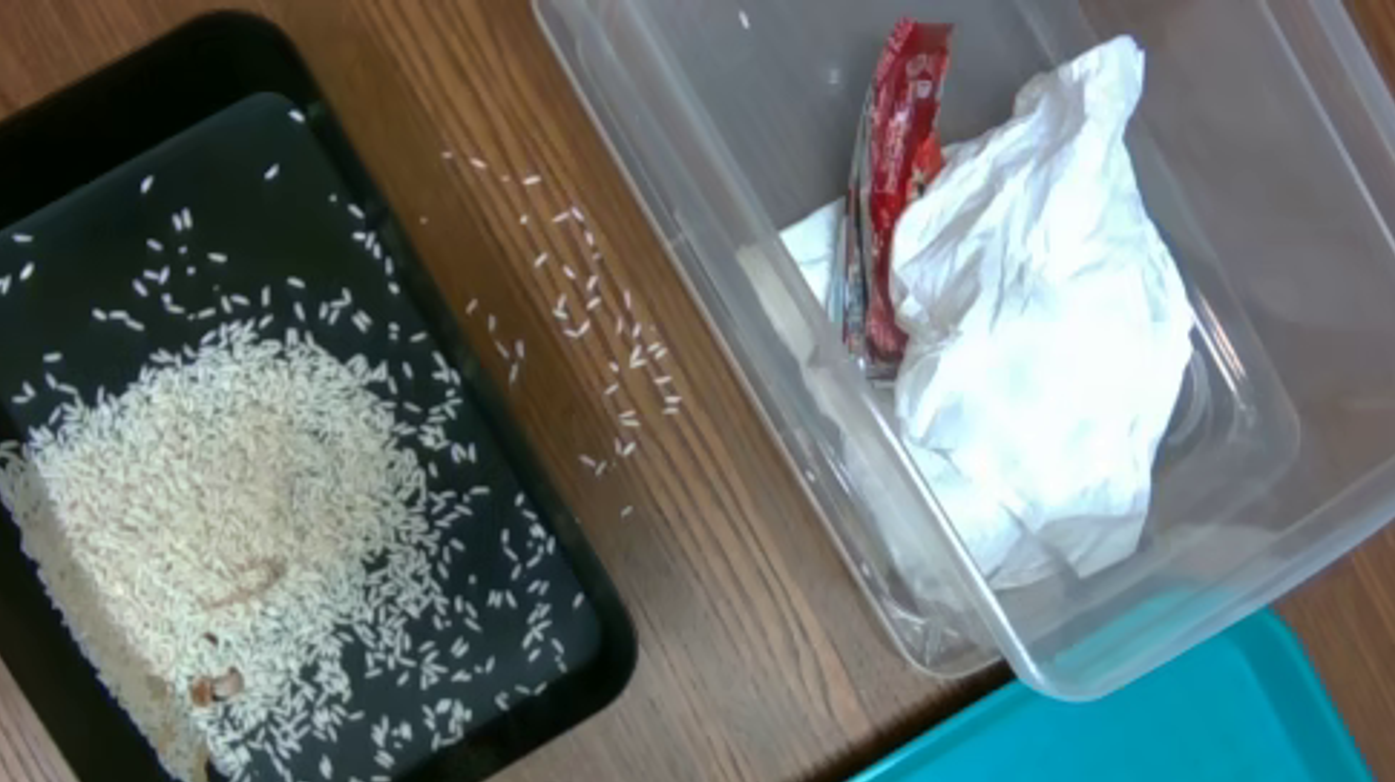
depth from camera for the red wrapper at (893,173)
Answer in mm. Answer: 341 mm, roughly.
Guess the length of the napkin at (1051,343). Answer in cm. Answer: I'd guess 16.4 cm.
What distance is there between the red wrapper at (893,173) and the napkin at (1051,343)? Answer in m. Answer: Looks like 0.084 m.
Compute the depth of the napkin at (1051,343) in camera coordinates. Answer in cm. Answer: 32.7 cm, roughly.
